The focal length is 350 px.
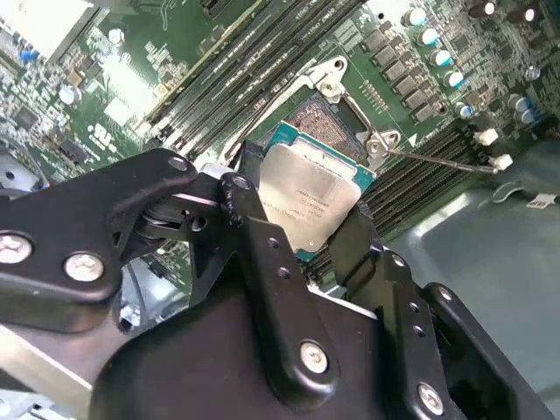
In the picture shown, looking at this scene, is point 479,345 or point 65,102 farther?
point 65,102

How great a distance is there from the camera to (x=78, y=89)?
0.20 meters

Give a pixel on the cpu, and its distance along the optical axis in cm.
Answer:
[311,197], 14.5 cm

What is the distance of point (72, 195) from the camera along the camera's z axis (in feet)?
0.24

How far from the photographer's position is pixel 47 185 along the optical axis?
21.3cm

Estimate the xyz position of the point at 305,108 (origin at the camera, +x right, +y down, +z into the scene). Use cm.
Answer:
(1.6, -5.8, 20.5)

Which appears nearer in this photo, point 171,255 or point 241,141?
point 241,141

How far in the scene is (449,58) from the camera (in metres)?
0.19

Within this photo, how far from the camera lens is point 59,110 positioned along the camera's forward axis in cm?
20.9

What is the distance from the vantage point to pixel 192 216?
105mm

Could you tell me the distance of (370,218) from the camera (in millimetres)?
146

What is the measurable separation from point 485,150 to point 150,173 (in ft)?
0.65

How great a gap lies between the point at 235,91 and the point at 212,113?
0.77 inches

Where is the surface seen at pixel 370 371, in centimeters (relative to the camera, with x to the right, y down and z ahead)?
(2.0, 3.6, 7.6)

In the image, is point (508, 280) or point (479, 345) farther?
point (508, 280)

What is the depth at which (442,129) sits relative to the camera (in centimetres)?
21.4

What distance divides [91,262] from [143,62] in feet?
0.56

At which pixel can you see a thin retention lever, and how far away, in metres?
(437, 159), 0.217 metres

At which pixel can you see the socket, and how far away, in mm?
[319, 118], 208 mm

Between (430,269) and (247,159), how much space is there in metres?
0.14
